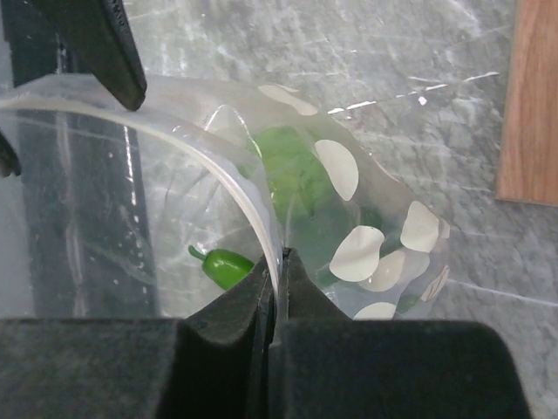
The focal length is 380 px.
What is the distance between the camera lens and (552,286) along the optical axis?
0.269m

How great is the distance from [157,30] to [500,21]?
1.008 ft

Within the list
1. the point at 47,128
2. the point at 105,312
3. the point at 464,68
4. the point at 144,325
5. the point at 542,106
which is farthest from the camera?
the point at 47,128

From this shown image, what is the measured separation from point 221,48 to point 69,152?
0.177m

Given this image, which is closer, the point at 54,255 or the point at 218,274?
the point at 218,274

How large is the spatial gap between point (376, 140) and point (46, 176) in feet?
1.024

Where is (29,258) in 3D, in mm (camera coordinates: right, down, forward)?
(-238, 47, 369)

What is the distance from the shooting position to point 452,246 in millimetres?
288

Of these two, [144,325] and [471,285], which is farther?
[471,285]

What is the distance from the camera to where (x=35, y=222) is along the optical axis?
37.2 centimetres

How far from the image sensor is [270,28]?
1.121ft

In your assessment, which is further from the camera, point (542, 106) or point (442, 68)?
point (442, 68)

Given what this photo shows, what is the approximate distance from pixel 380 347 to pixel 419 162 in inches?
11.51

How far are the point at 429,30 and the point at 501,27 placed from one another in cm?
5.6

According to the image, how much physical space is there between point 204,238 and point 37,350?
1.006 feet

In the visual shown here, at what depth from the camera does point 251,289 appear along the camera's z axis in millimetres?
99

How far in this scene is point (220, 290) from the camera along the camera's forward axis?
328mm

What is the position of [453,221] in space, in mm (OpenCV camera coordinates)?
(137, 9, 290)

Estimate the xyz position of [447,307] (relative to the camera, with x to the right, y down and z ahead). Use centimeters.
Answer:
(13.0, 7.6, 28.5)

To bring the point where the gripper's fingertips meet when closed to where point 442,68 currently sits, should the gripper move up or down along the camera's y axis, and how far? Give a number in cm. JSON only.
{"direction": "up", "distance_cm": 13.4}

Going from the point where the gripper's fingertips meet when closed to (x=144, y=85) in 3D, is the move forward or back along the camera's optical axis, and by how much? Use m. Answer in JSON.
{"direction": "back", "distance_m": 0.032}

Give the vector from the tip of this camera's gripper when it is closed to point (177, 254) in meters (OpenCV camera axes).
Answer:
(-0.091, 0.022, 0.191)

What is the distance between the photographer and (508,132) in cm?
27.5

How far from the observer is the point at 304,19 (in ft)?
1.099

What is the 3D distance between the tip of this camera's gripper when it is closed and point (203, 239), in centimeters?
19.9

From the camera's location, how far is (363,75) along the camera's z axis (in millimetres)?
318

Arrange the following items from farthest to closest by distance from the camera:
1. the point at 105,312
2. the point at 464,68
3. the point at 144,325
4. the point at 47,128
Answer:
the point at 47,128 → the point at 105,312 → the point at 464,68 → the point at 144,325
